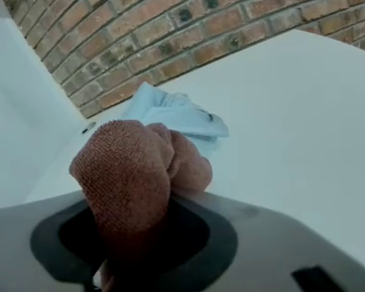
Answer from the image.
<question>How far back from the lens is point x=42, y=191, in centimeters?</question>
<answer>28 centimeters</answer>
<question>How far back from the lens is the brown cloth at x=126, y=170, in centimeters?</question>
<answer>7 centimeters</answer>
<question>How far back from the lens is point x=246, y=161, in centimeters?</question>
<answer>19 centimeters</answer>
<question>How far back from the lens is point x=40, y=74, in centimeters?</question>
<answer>35 centimeters</answer>
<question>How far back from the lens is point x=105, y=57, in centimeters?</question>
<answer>37 centimeters</answer>
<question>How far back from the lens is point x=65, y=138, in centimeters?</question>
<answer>44 centimeters</answer>
